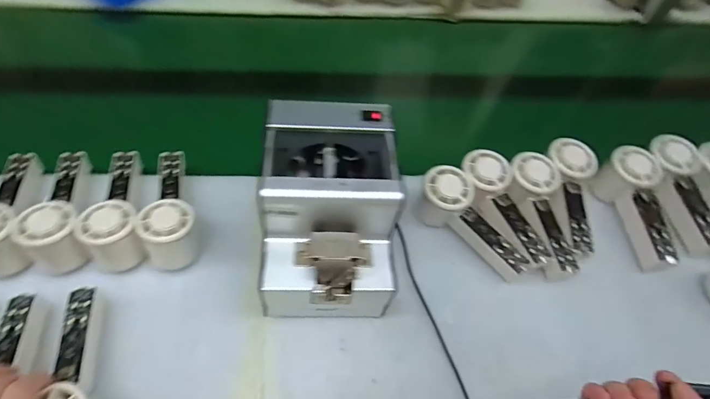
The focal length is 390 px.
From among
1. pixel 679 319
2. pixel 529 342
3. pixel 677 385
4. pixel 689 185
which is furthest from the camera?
pixel 689 185

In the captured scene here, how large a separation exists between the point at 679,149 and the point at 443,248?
333 mm

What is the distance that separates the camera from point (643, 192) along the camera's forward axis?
49.4cm

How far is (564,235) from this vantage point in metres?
0.459

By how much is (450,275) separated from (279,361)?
218 mm

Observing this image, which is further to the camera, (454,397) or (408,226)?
(408,226)

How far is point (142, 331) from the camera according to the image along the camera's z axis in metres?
0.372

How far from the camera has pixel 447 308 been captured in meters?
0.435

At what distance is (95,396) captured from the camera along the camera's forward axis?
13.05 inches

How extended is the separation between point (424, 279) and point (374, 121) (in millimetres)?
200

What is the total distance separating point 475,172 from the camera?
1.541 ft

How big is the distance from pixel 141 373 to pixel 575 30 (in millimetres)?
1071

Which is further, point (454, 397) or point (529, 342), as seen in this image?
point (529, 342)

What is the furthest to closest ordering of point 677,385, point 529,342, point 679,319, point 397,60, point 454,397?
1. point 397,60
2. point 679,319
3. point 529,342
4. point 454,397
5. point 677,385

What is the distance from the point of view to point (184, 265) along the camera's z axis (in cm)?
41.5

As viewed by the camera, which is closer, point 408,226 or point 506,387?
point 506,387

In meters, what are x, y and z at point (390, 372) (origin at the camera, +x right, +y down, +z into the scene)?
(0.034, 0.171, 0.380)

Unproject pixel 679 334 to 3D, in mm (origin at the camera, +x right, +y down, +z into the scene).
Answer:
(361, 152, 452)

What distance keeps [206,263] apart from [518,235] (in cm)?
35.6

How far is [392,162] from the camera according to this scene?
1.173 feet

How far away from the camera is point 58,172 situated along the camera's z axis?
43.7 centimetres

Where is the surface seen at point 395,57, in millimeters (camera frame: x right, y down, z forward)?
(88, -316, 871)

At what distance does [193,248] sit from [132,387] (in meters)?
0.146
